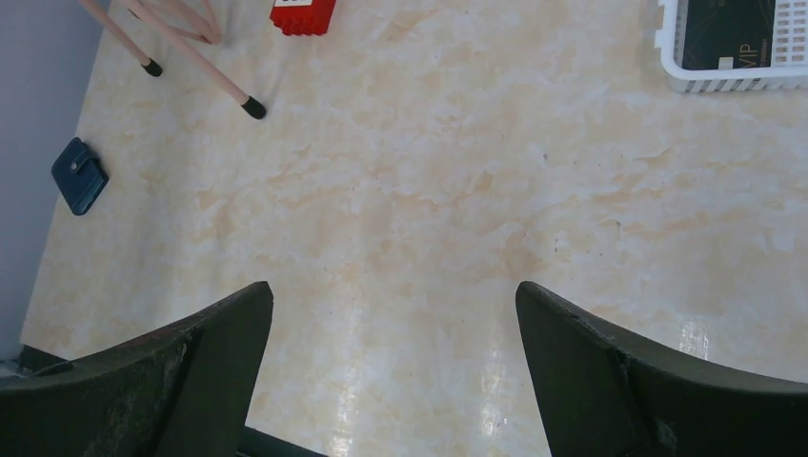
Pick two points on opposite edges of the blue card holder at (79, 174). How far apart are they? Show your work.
Real size ~ 8.4 cm
Opposite edges: (63, 197), (96, 152)
Size in the image = sqrt((96 - 63)**2 + (197 - 152)**2) = 56 px
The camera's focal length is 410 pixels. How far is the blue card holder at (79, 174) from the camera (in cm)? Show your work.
Distance = focal length * real size / size in the image = 410 * 8.4 / 56 = 61.5 cm
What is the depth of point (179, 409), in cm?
8.6
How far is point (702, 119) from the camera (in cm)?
32.3
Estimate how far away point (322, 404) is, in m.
0.404
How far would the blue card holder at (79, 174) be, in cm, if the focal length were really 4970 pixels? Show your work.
Distance = focal length * real size / size in the image = 4970 * 8.4 / 56 = 745.5 cm
